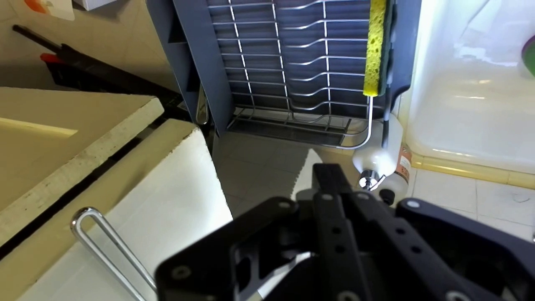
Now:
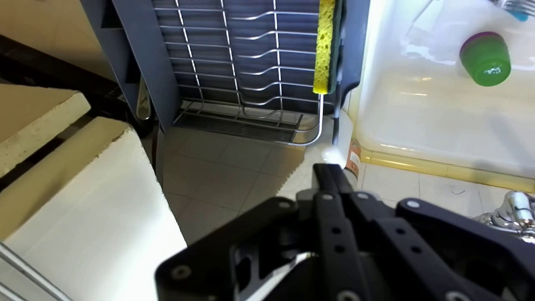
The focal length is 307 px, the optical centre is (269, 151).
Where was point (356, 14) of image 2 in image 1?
[407, 18]
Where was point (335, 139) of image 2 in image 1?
[384, 143]
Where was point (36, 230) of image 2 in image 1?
[125, 211]
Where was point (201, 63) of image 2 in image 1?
[253, 72]
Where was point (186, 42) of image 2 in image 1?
[240, 52]
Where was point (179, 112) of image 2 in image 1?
[232, 118]
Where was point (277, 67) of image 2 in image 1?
[326, 73]
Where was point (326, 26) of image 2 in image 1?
[377, 31]
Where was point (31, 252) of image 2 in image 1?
[121, 229]
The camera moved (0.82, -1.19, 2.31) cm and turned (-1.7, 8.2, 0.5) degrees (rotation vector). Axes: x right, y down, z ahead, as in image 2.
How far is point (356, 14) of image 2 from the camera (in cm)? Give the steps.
Same point in image 1: (407, 18)
Lens distortion: small
Without the rotation = (407, 18) rotated by (1.7, -8.2, -0.5) degrees = (357, 13)
Shift in x = 357 - 356 = 1 px, too small to triangulate
Estimated depth ≈ 42.6 cm
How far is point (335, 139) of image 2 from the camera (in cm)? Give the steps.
Same point in image 1: (384, 143)
Lens distortion: small
Without the rotation = (384, 143) rotated by (1.7, -8.2, -0.5) degrees = (336, 134)
Shift in y = 134 - 139 = -5 px, too small to triangulate
Estimated depth ≈ 50.9 cm
